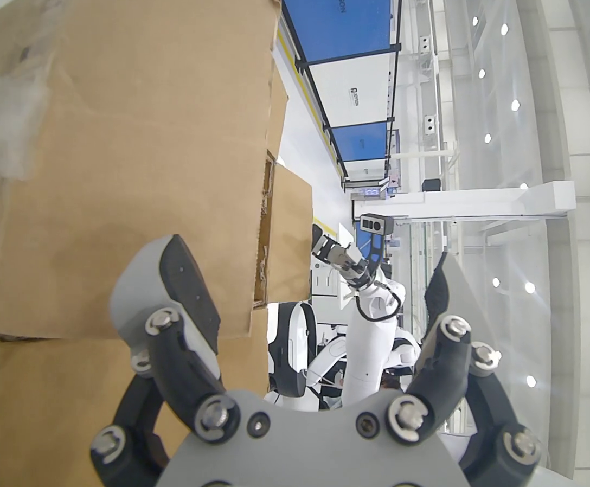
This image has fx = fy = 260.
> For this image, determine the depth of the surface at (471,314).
about 0.09 meters
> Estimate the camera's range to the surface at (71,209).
about 0.14 meters
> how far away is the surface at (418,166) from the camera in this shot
about 6.06 meters
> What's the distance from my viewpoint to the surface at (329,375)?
about 2.28 meters
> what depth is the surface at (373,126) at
about 3.92 meters
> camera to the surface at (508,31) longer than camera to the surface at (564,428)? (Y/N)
Y
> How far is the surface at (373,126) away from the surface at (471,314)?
about 4.41 meters
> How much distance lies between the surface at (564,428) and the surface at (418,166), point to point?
about 5.95 meters
